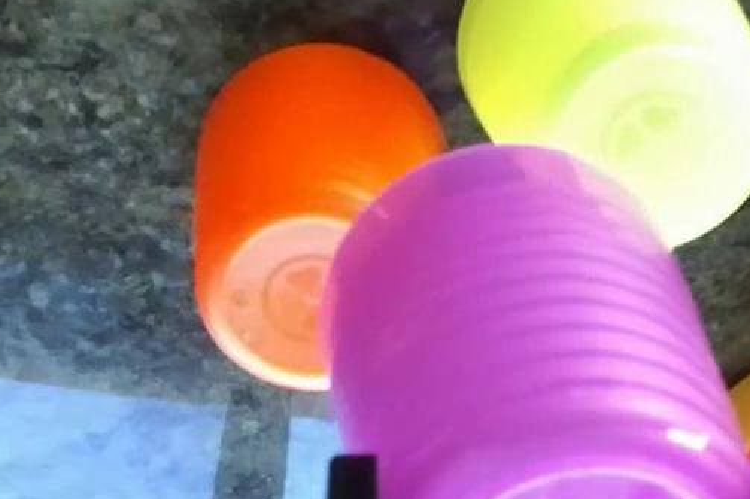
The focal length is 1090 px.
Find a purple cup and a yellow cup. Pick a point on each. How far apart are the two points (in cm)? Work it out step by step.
Purple cup: at (527, 382), depth ≈ 15.2 cm
Yellow cup: at (613, 66), depth ≈ 23.4 cm
Gap in the image plane ≈ 7.6 cm
Depth gap = 23.4 - 15.2 = 8.2 cm
Total distance = √(gap in the image plane² + depth gap²) = √(7.6² + 8.2²) = 11.2 cm
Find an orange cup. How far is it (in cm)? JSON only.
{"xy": [321, 128], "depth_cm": 27.3}
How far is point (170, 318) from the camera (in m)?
0.364
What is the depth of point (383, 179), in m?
0.266
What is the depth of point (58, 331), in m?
0.366
